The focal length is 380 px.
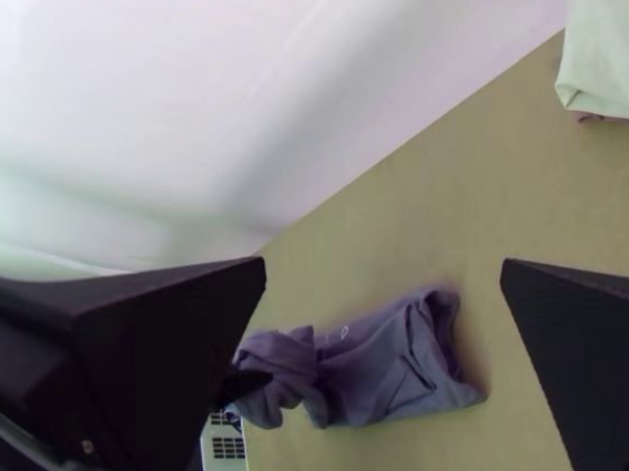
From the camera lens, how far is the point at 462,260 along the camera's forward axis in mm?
427

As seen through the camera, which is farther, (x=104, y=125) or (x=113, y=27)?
(x=104, y=125)

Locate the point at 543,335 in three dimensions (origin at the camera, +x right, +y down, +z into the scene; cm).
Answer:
(5.3, 2.7, 7.8)

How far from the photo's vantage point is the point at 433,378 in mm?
423

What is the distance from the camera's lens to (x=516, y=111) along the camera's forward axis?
384 mm

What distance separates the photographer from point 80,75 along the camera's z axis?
0.481 meters

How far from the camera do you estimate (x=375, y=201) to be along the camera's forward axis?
1.915 feet

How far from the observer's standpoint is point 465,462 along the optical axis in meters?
0.367

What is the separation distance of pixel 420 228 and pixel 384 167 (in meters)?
0.132

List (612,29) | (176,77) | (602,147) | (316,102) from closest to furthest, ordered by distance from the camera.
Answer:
(612,29) → (602,147) → (176,77) → (316,102)

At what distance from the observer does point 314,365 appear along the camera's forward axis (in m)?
0.575

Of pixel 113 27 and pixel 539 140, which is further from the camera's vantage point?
pixel 113 27

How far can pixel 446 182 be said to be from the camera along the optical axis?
0.466m

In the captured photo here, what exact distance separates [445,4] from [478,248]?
12.54 inches

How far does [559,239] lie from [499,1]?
1.075 ft

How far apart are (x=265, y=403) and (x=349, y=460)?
0.546ft

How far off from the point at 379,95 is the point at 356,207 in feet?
0.610

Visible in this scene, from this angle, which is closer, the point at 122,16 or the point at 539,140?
the point at 539,140

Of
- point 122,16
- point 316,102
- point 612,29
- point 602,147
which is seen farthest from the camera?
point 316,102

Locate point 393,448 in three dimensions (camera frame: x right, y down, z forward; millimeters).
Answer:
(93, 301, 465)

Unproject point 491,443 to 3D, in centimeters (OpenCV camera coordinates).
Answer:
(17.9, 24.1, 34.5)

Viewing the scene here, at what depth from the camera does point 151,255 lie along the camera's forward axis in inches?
42.44

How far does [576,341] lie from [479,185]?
0.393 m
